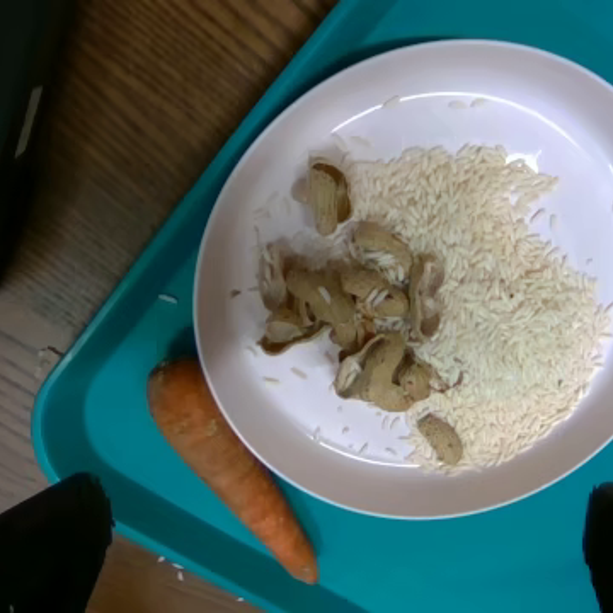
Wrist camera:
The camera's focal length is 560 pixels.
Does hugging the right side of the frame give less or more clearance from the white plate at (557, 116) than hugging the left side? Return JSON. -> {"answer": "less"}
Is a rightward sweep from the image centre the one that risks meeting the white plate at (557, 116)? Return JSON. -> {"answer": "yes"}
